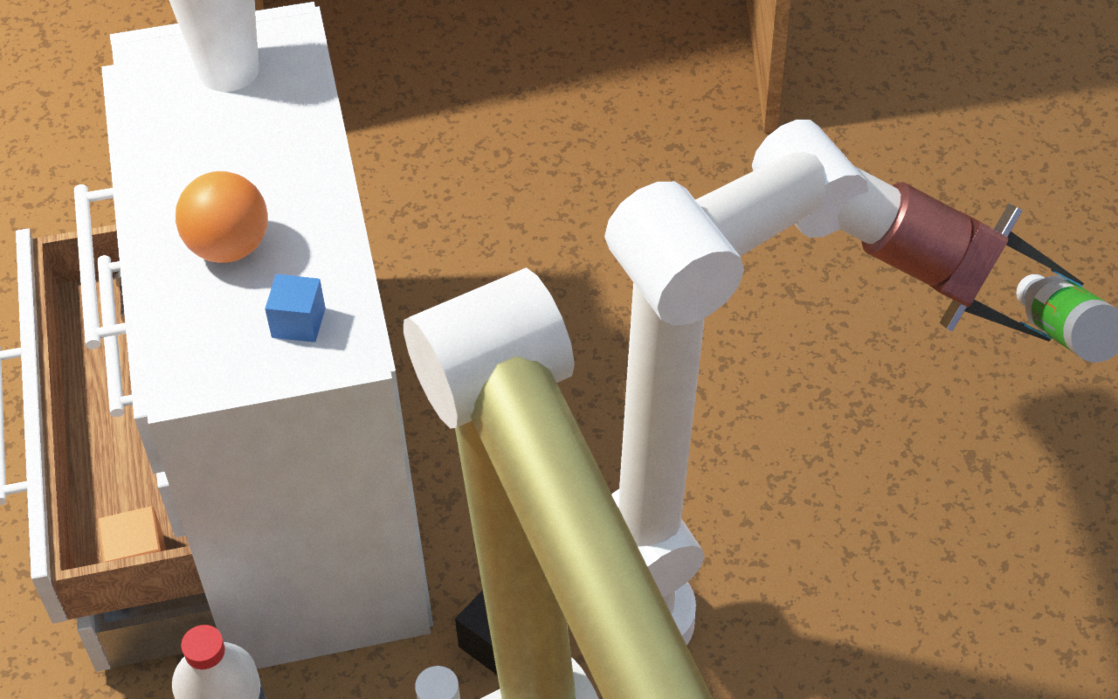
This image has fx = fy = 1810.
> Distance to pixel x=288, y=640 exceeds distance to the cube at x=295, y=307 by how much? Use a full sentence.
The camera's distance to pixel x=288, y=640 is greater than its distance to the cube at x=295, y=307 by 0.23 meters.
> Is the separation between the ball at x=221, y=217 and the camera under 2 meters? True or false?
True.
> How far off is pixel x=298, y=617 from whoever took this picture? Use a full sentence.
Pixel x=298, y=617 has a depth from the camera of 1.47 meters.
